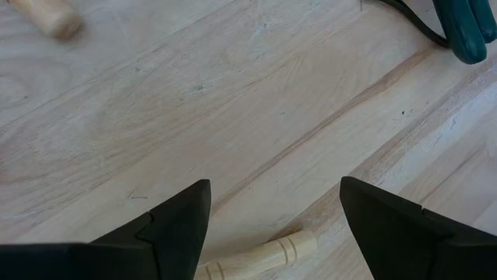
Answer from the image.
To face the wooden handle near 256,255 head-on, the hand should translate one centimetre left and six centimetres down.
